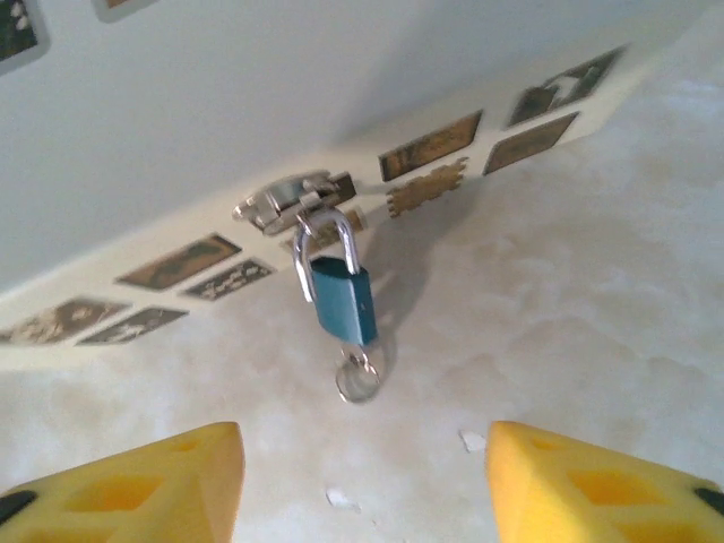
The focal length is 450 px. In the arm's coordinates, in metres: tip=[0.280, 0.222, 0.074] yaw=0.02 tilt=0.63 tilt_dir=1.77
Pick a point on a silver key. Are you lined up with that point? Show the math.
Silver key: pixel (359, 379)
Going straight down, the gripper lands at: (387, 406)
Offset right in the picture ≈ -0.010 m
Offset up in the picture ≈ 0.010 m
Picture right, in the arm's axes = (cos(yaw), sin(yaw)) = (cos(0.02), sin(0.02)) = (1.000, 0.020)
Picture up, in the arm's axes = (-sin(yaw), cos(yaw)) = (-0.020, 1.000)
Move = offset right * picture right + offset up * picture up = -0.010 * (1.000, 0.020) + 0.010 * (-0.020, 1.000) = (-0.010, 0.010) m
Target = tip + move = (0.280, 0.222) + (-0.010, 0.010) = (0.270, 0.232) m
Distance to move = sqrt((-0.010)^2 + 0.010^2) = 0.014 m
Lined up (within 0.02 m)? 0.014 < 0.02, so yes
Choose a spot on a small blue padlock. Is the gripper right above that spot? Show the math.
Small blue padlock: pixel (343, 300)
Going straight down, the gripper lands at: (387, 406)
Offset right in the picture ≈ -0.011 m
Offset up in the picture ≈ 0.035 m
Picture right, in the arm's axes = (cos(yaw), sin(yaw)) = (cos(0.02), sin(0.02)) = (1.000, 0.020)
Picture up, in the arm's axes = (-sin(yaw), cos(yaw)) = (-0.020, 1.000)
Move = offset right * picture right + offset up * picture up = -0.011 * (1.000, 0.020) + 0.035 * (-0.020, 1.000) = (-0.012, 0.035) m
Target = tip + move = (0.280, 0.222) + (-0.012, 0.035) = (0.268, 0.257) m
Distance to move = sqrt((-0.012)^2 + 0.035^2) = 0.037 m
Lined up (within 0.02 m)? 0.037 >= 0.02, so no
